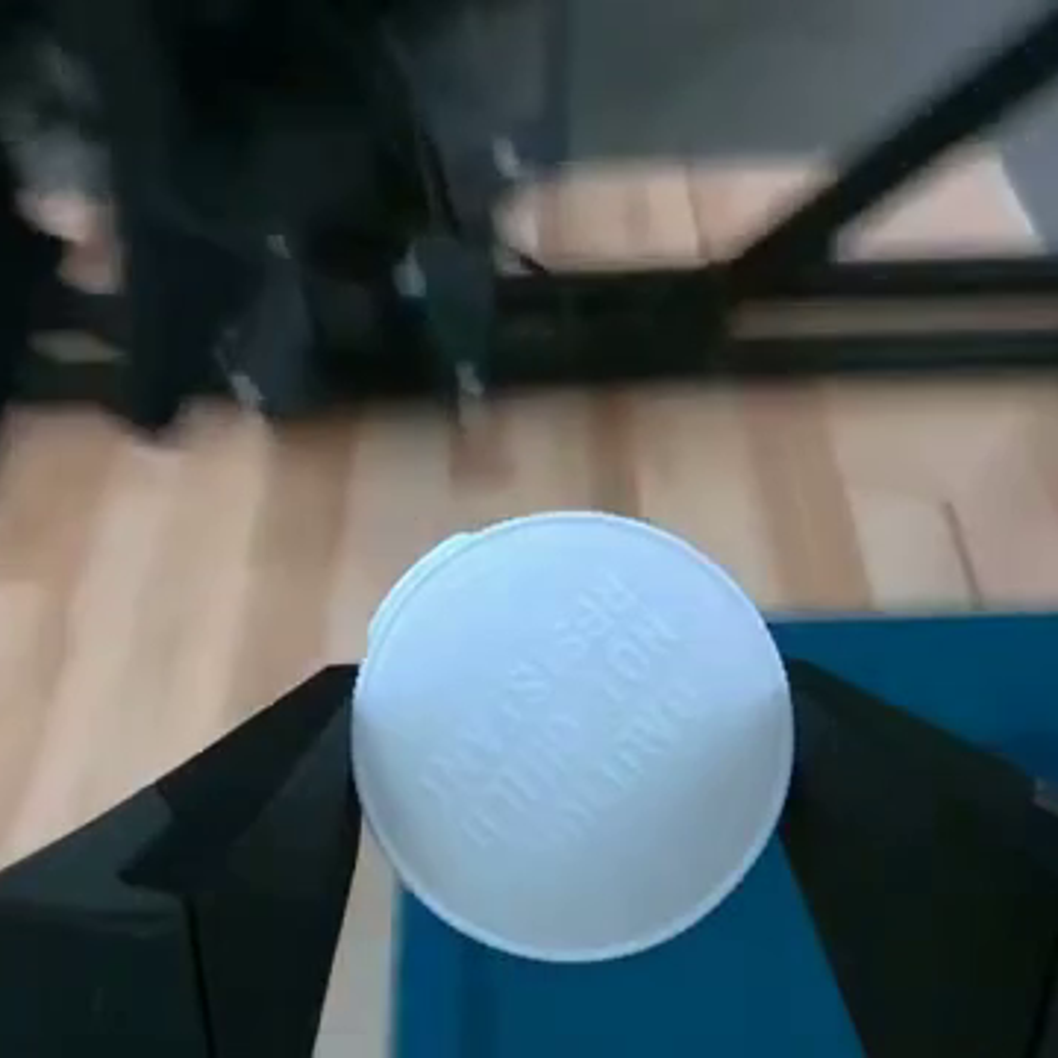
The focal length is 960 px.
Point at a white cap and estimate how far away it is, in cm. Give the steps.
Position in the image: (574, 715)
Edge pixels: (573, 512), (573, 959)
Apparent size = 959 − 512 = 447 px
Real size ≈ 4.4 cm
Depth = focal length × real size / apparent size = 960 × 4.4 / 447 = 9.4 cm
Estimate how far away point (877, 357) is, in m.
0.461
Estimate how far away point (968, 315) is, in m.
0.479
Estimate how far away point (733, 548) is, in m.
0.409
